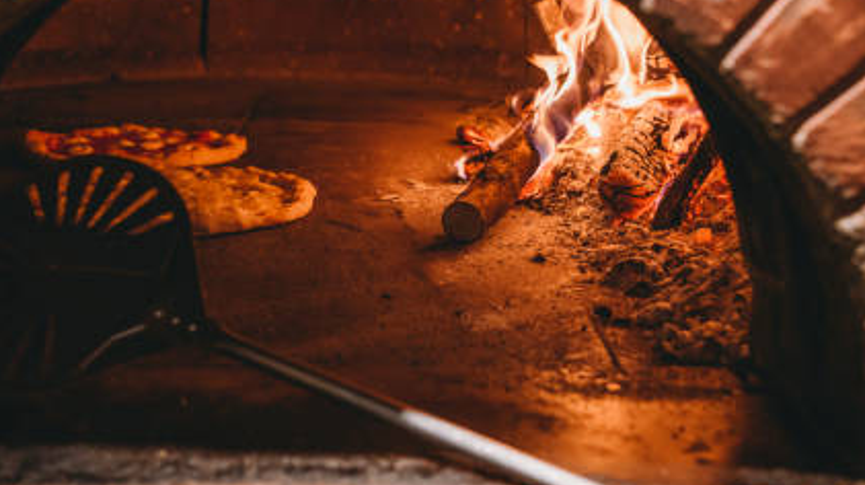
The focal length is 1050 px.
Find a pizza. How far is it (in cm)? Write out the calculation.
Position in the image: (140, 144)
Endpoints: (27, 140), (247, 146)
Span in pixels = √((247 - 27)² + (146 - 140)²) = 220 px
Physical span ≈ 34.2 cm
Depth = focal length · physical span / span in pixels = 1050 · 34.2 / 220 = 163.2 cm
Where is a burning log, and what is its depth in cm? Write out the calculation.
Position in the image: (492, 190)
Endpoints: (450, 239), (529, 144)
Span in pixels = √((529 - 450)² + (239 - 144)²) = 124 px
Physical span ≈ 16.3 cm
Depth = focal length · physical span / span in pixels = 1050 · 16.3 / 124 = 138.0 cm
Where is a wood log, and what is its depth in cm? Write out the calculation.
Position in the image: (637, 163)
Endpoints: (619, 214), (658, 103)
Span in pixels = √((658 - 619)² + (214 - 103)²) = 118 px
Physical span ≈ 15.9 cm
Depth = focal length · physical span / span in pixels = 1050 · 15.9 / 118 = 141.5 cm
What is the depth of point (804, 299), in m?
0.906
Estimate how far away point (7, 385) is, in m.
0.896
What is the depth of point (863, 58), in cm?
76.3
